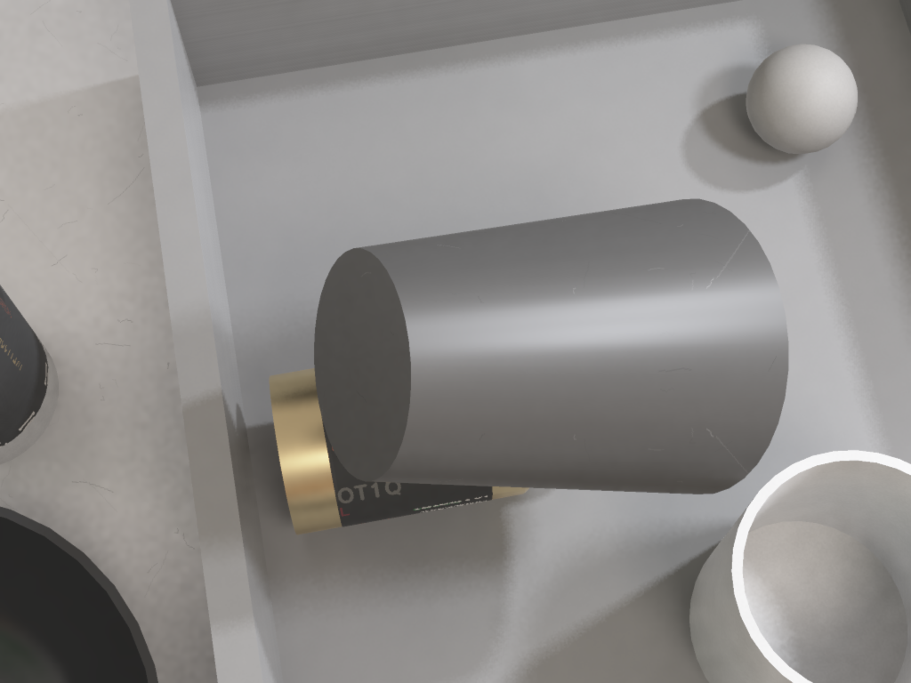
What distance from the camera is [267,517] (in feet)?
1.682

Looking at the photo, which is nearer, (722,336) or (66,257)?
(722,336)

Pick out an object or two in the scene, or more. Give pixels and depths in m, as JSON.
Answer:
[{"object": "ball", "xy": [802, 99], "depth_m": 0.530}]

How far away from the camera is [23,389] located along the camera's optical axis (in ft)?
1.620

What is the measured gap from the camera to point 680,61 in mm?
577

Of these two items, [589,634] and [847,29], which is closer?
[589,634]

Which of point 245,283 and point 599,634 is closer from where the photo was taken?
point 599,634

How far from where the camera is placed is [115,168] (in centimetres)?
56.3

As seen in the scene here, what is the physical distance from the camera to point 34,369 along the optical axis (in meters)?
0.500

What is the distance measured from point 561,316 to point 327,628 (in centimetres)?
16.7

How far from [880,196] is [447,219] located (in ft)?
0.530

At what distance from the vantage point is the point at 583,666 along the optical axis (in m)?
0.496

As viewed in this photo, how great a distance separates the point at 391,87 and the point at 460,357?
0.223 m

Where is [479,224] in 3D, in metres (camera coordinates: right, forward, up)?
(0.009, 0.552, 0.043)

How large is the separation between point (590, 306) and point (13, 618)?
22.9cm

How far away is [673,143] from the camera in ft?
1.851

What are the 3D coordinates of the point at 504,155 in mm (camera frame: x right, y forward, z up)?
(19, 562, 70)

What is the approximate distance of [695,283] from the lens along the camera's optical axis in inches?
15.92
